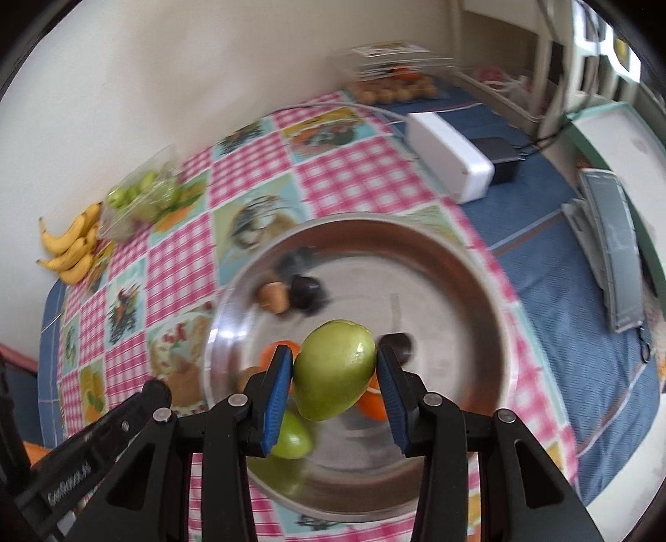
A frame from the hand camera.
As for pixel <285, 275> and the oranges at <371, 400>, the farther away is pixel <285, 275>.
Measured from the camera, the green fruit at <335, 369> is 4 inches away.
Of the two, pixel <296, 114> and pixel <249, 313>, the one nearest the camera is pixel <249, 313>.
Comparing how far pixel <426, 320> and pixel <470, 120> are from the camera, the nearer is pixel <426, 320>.
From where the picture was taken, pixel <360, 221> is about 8 inches away.
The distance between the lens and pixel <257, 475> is 6 inches.
